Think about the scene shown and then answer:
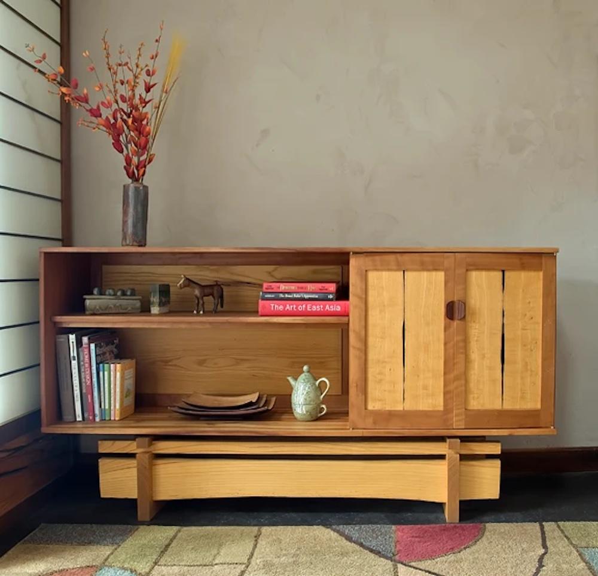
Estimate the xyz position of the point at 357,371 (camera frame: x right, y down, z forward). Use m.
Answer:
(0.20, 0.28, 1.96)

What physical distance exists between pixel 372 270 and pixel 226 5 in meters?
1.29

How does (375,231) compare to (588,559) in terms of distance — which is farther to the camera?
(375,231)

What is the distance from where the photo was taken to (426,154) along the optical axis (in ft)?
7.84

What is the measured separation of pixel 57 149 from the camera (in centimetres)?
232

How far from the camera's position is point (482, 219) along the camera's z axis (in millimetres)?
2393

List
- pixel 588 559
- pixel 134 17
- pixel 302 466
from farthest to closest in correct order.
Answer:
1. pixel 134 17
2. pixel 302 466
3. pixel 588 559

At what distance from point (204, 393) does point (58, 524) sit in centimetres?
69

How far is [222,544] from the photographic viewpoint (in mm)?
1803

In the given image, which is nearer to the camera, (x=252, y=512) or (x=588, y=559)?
(x=588, y=559)

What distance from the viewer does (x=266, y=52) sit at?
7.82ft

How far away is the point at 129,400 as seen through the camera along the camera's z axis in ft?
7.09

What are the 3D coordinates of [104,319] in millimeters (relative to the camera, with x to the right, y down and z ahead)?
(-670, 108, 2012)

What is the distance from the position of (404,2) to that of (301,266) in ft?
3.81

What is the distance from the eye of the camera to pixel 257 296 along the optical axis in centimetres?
234

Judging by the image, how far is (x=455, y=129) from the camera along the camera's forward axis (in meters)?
2.39

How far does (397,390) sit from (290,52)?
1.42 metres

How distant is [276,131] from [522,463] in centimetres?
171

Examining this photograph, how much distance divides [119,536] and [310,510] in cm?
64

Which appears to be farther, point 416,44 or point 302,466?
point 416,44

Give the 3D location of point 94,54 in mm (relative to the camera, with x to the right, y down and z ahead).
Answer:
(-834, -953, 2379)

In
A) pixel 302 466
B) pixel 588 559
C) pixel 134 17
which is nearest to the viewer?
pixel 588 559

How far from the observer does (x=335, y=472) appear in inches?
78.4
